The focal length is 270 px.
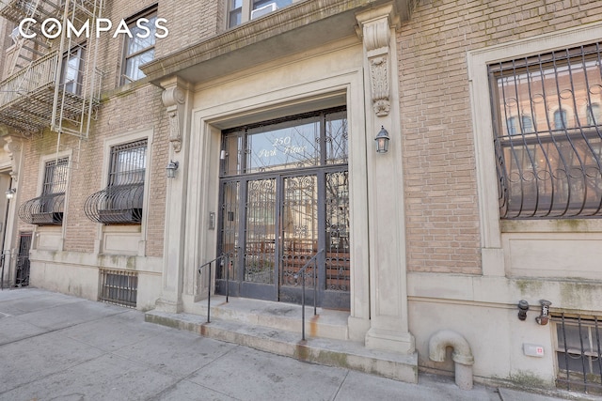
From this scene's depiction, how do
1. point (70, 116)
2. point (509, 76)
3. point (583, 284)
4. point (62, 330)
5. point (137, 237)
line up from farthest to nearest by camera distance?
point (70, 116) → point (137, 237) → point (62, 330) → point (509, 76) → point (583, 284)

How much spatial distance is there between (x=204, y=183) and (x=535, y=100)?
5.07 meters

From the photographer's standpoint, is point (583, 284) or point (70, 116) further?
point (70, 116)

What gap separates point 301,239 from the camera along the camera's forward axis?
4.66 m

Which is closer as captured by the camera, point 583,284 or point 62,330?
point 583,284

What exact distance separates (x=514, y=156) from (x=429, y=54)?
166 centimetres

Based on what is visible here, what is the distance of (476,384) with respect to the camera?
295cm

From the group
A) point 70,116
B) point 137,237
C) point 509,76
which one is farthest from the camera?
point 70,116

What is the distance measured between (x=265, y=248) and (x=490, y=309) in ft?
11.1

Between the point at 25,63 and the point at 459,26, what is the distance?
12879 mm

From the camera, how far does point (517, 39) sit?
10.6 feet

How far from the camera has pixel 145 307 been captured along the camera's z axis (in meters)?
5.45

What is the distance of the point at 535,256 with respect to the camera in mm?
2973

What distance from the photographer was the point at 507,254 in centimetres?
307

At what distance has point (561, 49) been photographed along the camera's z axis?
10.1 ft

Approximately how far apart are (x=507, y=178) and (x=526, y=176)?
0.19m

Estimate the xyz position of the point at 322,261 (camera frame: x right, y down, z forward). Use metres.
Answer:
(0.34, 0.98, 4.38)

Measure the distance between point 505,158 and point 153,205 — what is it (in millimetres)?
5937

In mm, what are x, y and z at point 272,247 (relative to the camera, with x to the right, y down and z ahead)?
(-516, 846, 4922)

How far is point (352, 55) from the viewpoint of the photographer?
404cm

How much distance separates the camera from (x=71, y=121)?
272 inches

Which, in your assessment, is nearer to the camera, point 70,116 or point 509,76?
point 509,76

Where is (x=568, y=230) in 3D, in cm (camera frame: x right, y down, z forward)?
(279, 31, 285)
